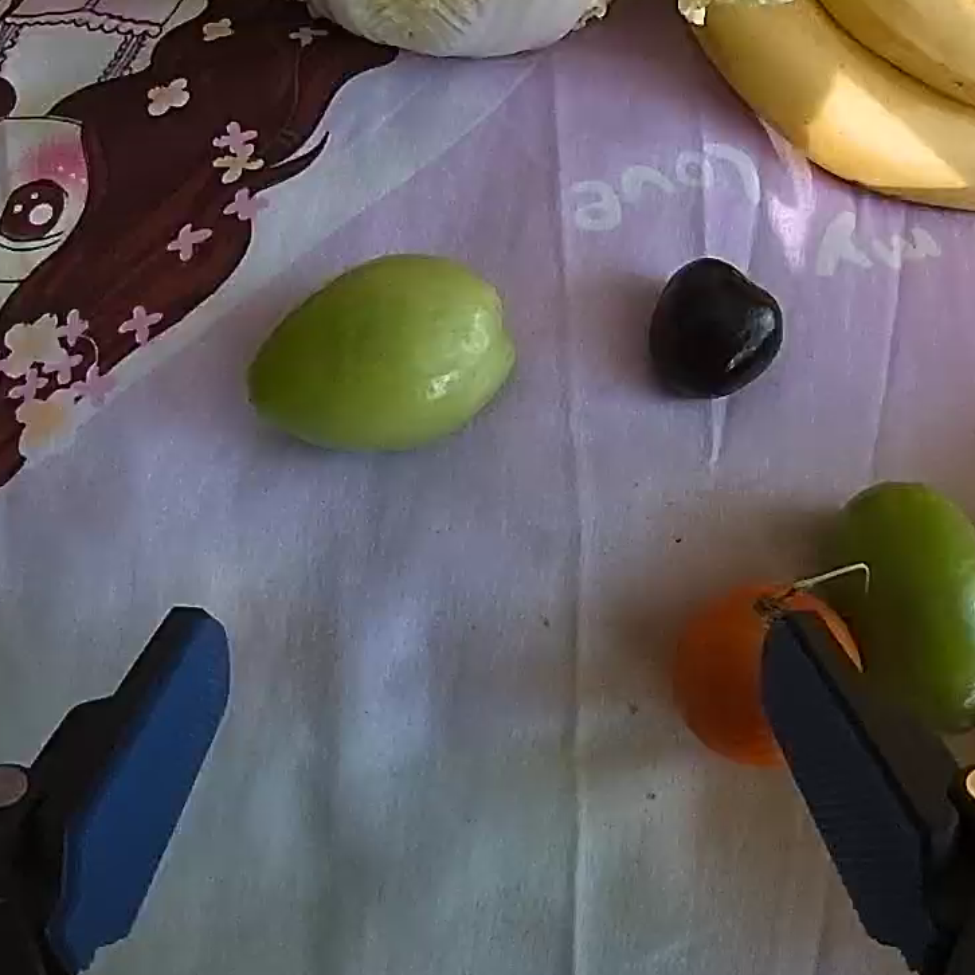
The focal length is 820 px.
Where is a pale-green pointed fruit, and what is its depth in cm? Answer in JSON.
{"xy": [379, 351], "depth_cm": 15.6}
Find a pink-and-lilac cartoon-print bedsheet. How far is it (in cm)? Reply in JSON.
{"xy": [441, 889], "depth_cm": 14.2}
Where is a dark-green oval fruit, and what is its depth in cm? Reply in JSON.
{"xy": [931, 602], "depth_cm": 14.3}
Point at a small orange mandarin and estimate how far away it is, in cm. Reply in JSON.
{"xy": [713, 681], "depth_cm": 14.2}
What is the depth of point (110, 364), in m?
0.180
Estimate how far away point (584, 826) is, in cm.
14.9
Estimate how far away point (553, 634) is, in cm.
16.4
